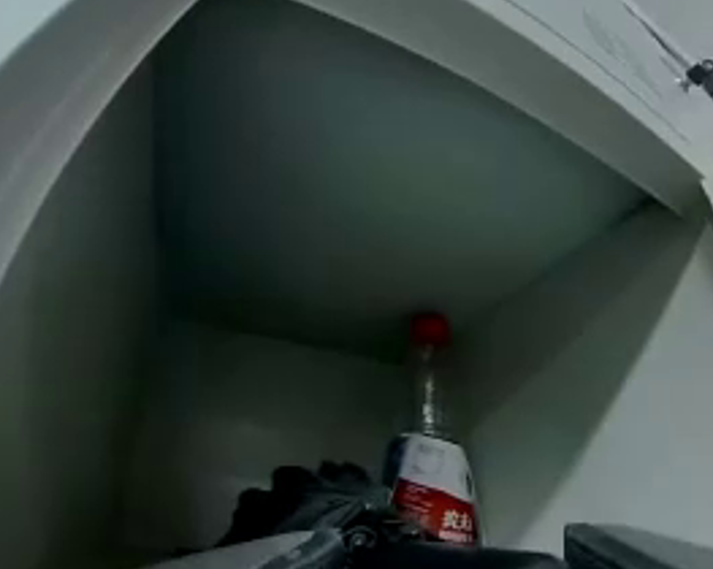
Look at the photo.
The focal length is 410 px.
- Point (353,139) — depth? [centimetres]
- From where the picture was taken, point (353,139) is about 22.6 cm away.
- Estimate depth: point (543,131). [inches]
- From the lens, point (543,131) is about 7.9 in away.
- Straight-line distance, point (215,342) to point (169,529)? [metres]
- The vector from point (215,342) to point (169,529) has a length of 0.189 m.
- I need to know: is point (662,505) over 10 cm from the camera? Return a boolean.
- True
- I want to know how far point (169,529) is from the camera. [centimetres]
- Point (169,529) is at a depth of 33.8 cm.
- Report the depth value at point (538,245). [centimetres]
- From the viewpoint of this photo, point (538,245) is 27.8 cm away.
